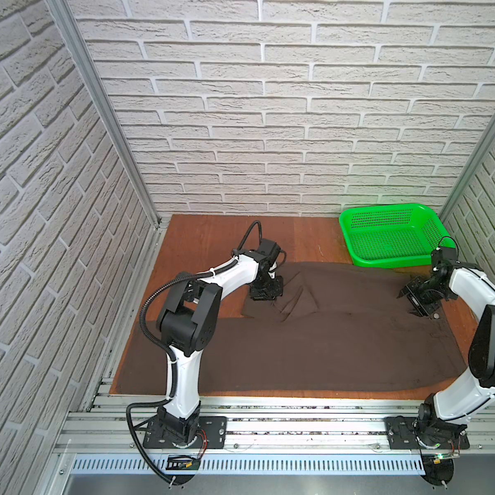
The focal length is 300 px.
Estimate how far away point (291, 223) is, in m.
1.251
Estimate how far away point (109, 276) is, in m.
0.947
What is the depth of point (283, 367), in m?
0.865
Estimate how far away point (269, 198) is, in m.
1.203
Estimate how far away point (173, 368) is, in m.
0.570
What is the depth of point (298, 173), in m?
1.122
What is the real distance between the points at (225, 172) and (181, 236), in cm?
31.6
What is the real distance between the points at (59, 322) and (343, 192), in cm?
99.5
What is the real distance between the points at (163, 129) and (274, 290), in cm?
64.0
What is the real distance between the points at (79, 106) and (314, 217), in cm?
84.9
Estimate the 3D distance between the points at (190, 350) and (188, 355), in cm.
1.2
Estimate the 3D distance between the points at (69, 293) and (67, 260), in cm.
8.5
